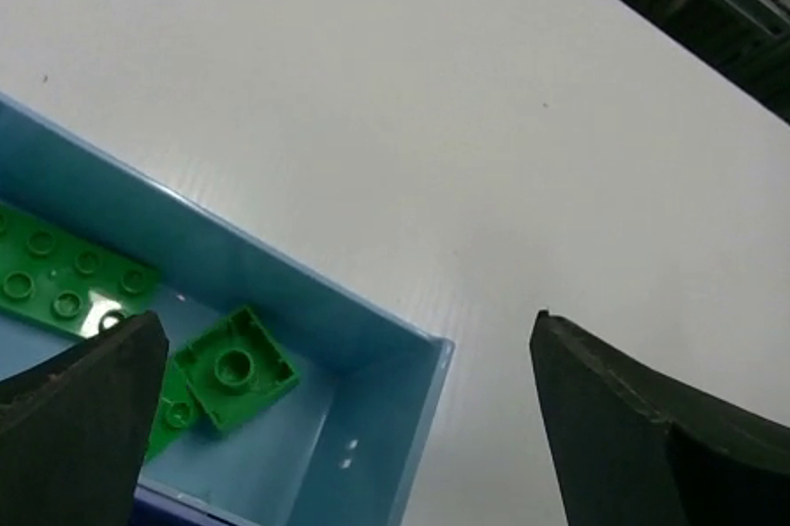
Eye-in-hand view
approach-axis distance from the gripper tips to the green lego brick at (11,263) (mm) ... 57
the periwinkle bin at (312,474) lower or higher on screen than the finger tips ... lower
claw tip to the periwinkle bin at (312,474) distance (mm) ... 121
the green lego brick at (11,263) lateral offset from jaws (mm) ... left by 110
